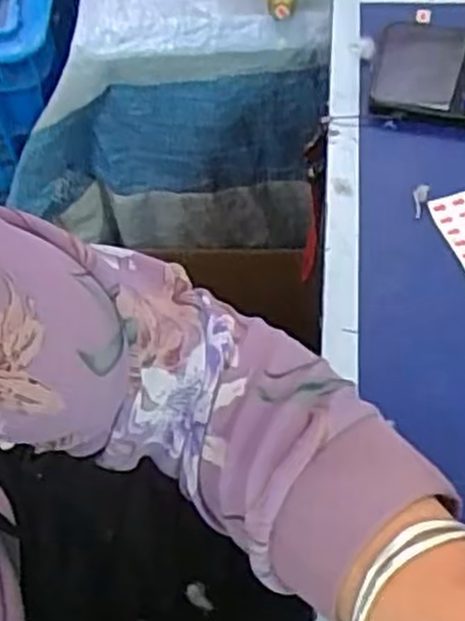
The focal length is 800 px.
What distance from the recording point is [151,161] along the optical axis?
0.687 meters

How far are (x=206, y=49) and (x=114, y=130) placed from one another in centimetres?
11.3

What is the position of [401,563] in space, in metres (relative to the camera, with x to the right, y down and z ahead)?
(0.063, 0.095, 0.297)

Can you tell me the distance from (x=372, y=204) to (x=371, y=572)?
238mm

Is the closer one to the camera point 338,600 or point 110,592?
point 338,600

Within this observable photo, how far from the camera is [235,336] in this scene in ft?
1.220

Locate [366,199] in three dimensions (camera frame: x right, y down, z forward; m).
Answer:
(0.080, -0.066, 0.479)

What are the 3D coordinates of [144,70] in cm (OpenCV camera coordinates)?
(-6.6, -18.1, 60.5)

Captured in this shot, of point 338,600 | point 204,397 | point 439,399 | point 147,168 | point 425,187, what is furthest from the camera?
point 147,168

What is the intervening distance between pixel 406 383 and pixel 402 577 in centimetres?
13.7

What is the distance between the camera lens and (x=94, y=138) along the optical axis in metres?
0.678

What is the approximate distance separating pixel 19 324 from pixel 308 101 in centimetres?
39.8

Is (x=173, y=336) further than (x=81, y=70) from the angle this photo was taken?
No

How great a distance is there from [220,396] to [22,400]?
3.59 inches

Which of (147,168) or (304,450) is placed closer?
(304,450)

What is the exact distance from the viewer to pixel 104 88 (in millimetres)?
619

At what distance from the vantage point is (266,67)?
0.595 m

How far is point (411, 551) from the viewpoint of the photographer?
297mm

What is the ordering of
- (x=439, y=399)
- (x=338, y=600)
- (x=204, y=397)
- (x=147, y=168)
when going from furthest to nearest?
(x=147, y=168) → (x=439, y=399) → (x=204, y=397) → (x=338, y=600)

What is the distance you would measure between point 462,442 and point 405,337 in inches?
2.46

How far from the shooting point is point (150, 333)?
1.118 ft

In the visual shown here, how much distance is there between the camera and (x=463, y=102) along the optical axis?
0.547m

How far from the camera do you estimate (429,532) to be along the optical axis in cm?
30.3
